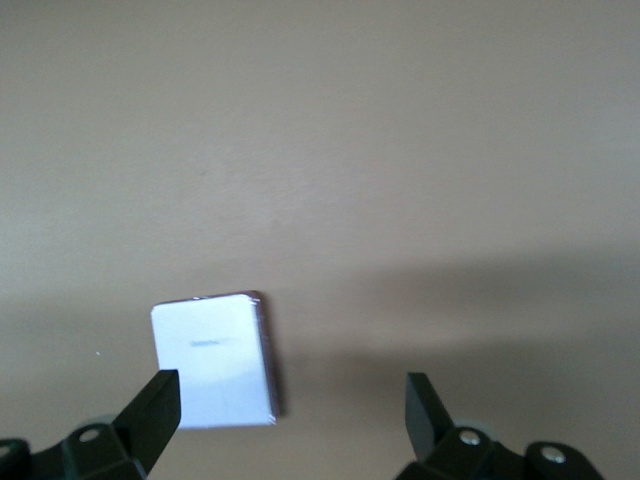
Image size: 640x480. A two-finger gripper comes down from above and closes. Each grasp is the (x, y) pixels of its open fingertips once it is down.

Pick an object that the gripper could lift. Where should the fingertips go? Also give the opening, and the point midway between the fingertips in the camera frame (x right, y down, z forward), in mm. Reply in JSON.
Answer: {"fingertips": [[161, 371], [283, 361]], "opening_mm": 88, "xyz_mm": [-69, 85, 261]}

